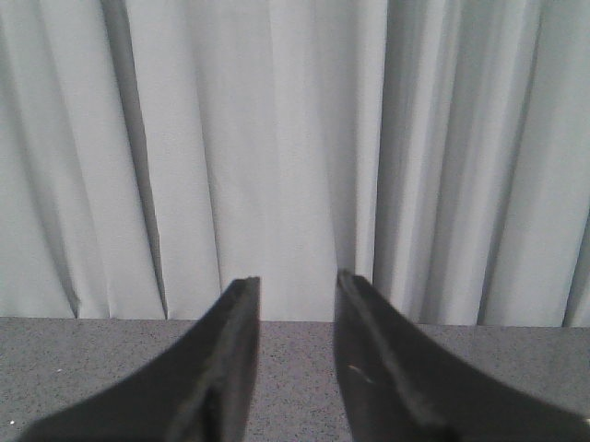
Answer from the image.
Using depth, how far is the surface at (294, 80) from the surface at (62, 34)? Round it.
~11 in

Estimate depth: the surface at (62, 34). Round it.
~22 in

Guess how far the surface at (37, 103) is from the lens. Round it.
~24 in

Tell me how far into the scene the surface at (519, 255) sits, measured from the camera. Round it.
~28 in

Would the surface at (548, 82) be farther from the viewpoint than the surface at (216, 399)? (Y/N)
Y

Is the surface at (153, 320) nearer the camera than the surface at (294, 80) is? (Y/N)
N

